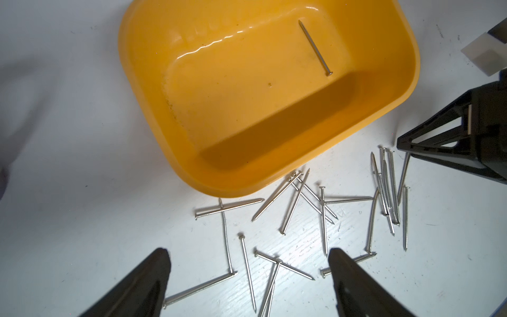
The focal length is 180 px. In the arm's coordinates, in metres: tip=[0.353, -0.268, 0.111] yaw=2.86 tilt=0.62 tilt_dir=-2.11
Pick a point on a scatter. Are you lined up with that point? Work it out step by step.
Scatter: pixel (296, 202)
Going straight down, the gripper lands at: (234, 217)
Error right in the picture: about 0.067 m
Error up in the picture: about 0.013 m
Picture right, in the arm's axes = (cos(yaw), sin(yaw)) = (cos(2.86), sin(2.86)) = (-0.961, 0.278)
Picture up, in the arm's axes = (-sin(yaw), cos(yaw)) = (-0.278, -0.961)
Move = error right * picture right + error up * picture up = 0.067 * (-0.961, 0.278) + 0.013 * (-0.278, -0.961) = (-0.068, 0.006) m
New position = tip + move = (0.353, -0.268) + (-0.068, 0.006) = (0.285, -0.262) m
Distance to move = sqrt((-0.068)^2 + 0.006^2) = 0.068 m
Lined up (within 0.02 m)? 0.068 >= 0.02, so no
